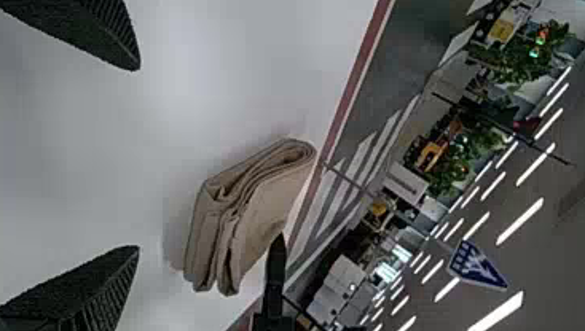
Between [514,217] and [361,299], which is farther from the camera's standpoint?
[361,299]

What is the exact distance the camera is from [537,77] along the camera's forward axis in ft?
26.105

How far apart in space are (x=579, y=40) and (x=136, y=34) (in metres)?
11.161

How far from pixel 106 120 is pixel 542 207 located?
6306mm

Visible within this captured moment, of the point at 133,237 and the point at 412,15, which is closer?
the point at 133,237

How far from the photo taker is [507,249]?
203.10 inches

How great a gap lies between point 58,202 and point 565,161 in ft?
23.265

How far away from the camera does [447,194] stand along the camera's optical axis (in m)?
8.882

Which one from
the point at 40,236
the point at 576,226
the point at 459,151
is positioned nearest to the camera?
the point at 40,236

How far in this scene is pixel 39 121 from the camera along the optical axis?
0.619 ft

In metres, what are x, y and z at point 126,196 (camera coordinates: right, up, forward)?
(-0.141, -0.026, 0.287)

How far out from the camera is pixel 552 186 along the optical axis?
5.446 metres

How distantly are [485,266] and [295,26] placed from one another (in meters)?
3.372

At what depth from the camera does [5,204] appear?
20.0 centimetres

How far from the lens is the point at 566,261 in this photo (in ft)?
12.819

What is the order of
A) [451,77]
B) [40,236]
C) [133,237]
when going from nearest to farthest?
1. [40,236]
2. [133,237]
3. [451,77]

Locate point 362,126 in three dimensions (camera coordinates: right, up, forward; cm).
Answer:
(80.5, 45.4, 403.0)

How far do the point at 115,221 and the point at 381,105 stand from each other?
4.205 m

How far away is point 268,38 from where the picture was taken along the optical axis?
1.055 ft

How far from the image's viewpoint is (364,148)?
4.707 metres

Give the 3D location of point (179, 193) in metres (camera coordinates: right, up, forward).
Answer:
(-0.116, -0.029, 0.350)

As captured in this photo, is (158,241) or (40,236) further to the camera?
(158,241)

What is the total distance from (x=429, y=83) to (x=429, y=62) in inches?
32.86
